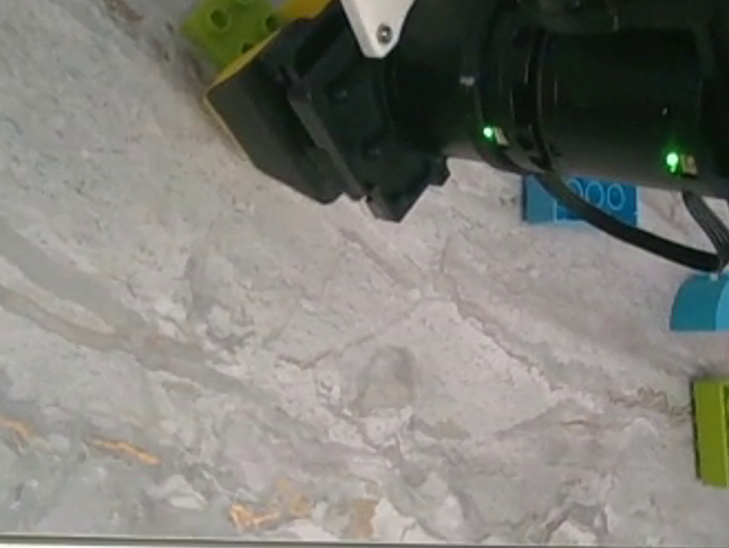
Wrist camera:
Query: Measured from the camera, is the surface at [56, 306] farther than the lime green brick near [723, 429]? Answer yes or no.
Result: no
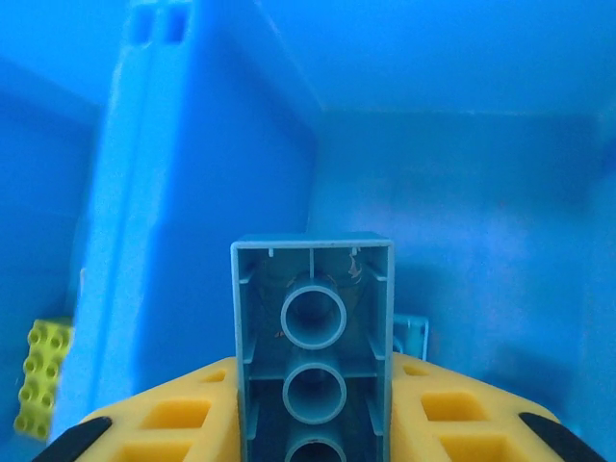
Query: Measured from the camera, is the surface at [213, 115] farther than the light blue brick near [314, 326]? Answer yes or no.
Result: yes
